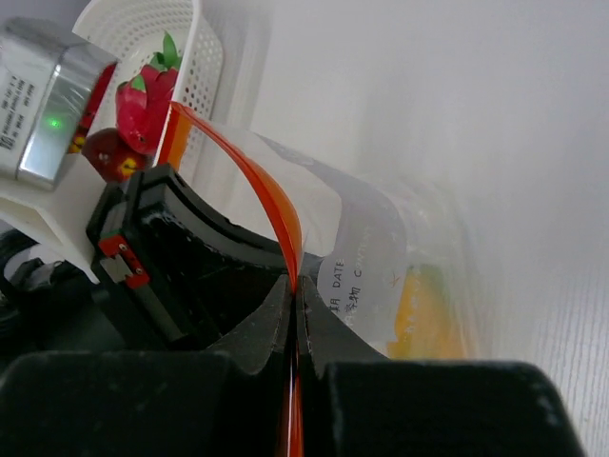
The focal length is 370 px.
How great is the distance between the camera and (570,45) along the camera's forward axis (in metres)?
0.336

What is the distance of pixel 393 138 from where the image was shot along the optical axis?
391mm

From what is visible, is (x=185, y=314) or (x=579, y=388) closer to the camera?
(x=185, y=314)

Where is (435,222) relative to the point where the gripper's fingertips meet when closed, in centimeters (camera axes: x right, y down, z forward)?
(12.9, -2.9, 20.9)

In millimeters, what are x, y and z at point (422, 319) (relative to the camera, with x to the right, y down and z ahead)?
(110, 82, 347)

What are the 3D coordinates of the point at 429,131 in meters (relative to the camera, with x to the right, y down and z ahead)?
(0.127, -0.101, 0.376)

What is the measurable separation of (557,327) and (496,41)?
275mm

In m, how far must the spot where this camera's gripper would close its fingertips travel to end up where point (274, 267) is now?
0.019

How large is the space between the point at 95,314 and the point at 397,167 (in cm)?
31.2

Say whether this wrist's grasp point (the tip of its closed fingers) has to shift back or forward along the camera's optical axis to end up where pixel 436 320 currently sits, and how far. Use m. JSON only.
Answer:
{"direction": "forward", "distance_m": 0.193}

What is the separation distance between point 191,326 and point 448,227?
27.4cm

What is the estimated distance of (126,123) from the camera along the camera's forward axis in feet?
1.416

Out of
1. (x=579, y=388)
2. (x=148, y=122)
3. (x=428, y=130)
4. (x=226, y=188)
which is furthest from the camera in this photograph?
(x=226, y=188)

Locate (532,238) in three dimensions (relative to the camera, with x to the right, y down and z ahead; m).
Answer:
(0.198, 0.006, 0.321)

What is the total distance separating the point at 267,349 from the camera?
7.7 centimetres

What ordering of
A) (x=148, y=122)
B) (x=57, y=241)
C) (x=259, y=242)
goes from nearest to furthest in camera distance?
(x=57, y=241)
(x=259, y=242)
(x=148, y=122)

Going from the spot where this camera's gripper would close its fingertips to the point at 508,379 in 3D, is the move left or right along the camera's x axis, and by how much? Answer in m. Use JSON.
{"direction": "right", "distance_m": 0.022}

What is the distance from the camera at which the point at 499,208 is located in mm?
336

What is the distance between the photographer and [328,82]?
43.7cm

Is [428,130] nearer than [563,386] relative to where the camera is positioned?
No

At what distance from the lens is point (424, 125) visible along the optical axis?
14.94 inches

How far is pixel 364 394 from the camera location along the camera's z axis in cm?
3.2

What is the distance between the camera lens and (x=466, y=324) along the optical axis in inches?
13.04

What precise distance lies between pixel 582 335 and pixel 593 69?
9.05 inches

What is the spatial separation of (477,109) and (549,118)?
6.2cm

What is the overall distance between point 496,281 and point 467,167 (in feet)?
0.360
